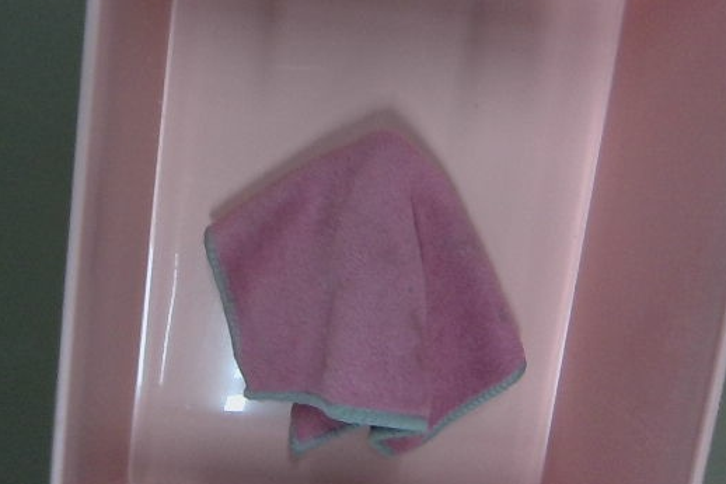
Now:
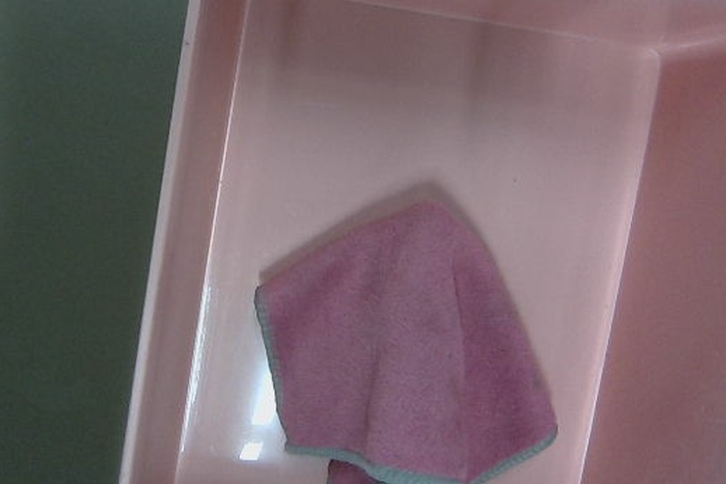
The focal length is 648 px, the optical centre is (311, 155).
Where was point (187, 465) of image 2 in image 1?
[143, 415]
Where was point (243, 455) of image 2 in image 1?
[201, 402]
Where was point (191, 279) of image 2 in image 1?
[132, 218]
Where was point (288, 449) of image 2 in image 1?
[247, 395]
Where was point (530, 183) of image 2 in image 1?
[493, 107]
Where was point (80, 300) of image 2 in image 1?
[21, 248]
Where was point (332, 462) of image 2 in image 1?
[295, 406]
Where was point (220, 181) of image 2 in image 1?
[164, 116]
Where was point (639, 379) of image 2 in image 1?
[609, 307]
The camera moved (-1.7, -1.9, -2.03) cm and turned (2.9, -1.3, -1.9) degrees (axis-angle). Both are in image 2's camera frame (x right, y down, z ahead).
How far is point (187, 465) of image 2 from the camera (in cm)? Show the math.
Match in image 1: (143, 415)
Lens distortion: small
Without the rotation = (143, 415) rotated by (-2.9, 1.3, 1.9) degrees = (146, 447)
Parallax in x = 146 - 187 = -41 px
Pixels from centre = 146 - 311 = -165 px
Depth = (focal length * move right - pixels from centre * move ahead) / parallax = (648 * (-1.7) - (-165) * (-2.03)) / (-41) = (-1101.6 - 334.95) / (-41) = -1436.55 / (-41) = 35.0 cm
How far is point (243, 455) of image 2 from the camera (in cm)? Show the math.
Match in image 1: (201, 402)
Lens distortion: small
Without the rotation = (201, 402) rotated by (-2.9, 1.3, 1.9) degrees = (205, 436)
Parallax in x = 205 - 243 = -38 px
Pixels from centre = 205 - 311 = -106 px
Depth = (focal length * move right - pixels from centre * move ahead) / parallax = (648 * (-1.7) - (-106) * (-2.03)) / (-38) = (-1101.6 - 215.18) / (-38) = -1316.78 / (-38) = 34.7 cm
